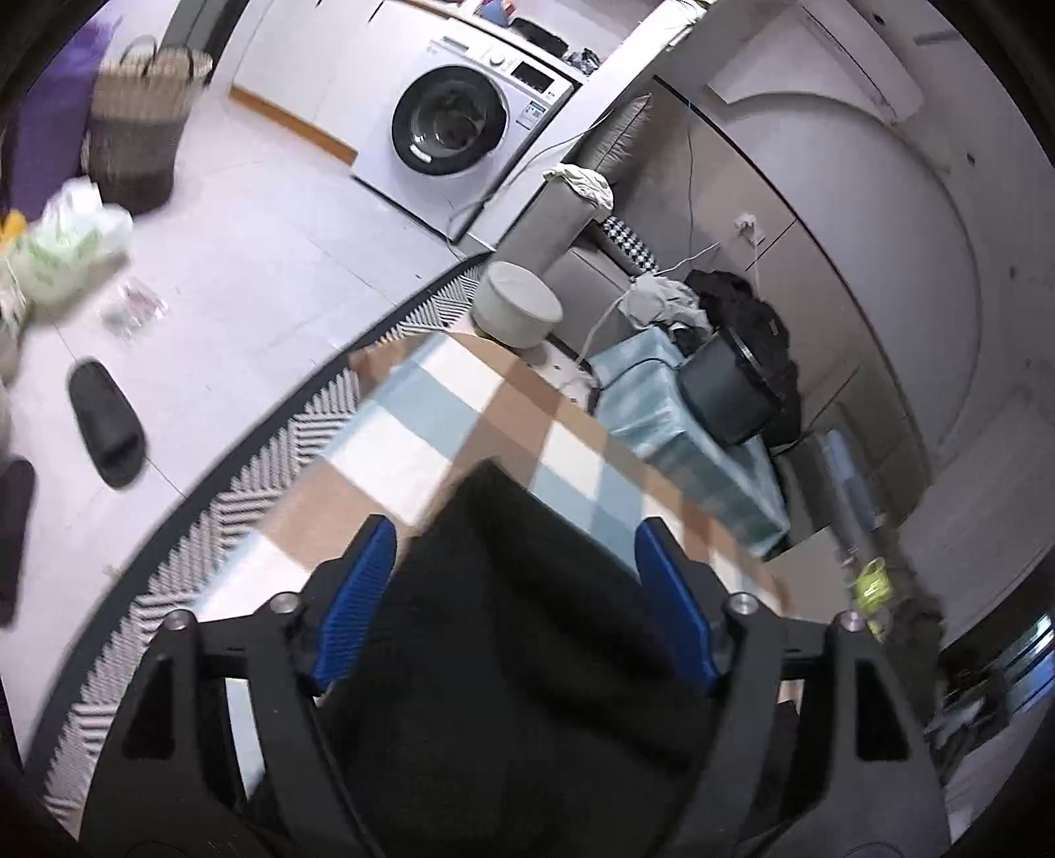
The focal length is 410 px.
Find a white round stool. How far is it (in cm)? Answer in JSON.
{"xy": [518, 306], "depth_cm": 157.3}
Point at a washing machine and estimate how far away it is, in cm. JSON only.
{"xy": [455, 125], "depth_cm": 182.1}
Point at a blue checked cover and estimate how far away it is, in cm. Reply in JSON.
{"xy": [693, 429], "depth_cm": 122.6}
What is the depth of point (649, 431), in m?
1.256
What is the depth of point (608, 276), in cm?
184.5
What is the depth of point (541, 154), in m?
1.892
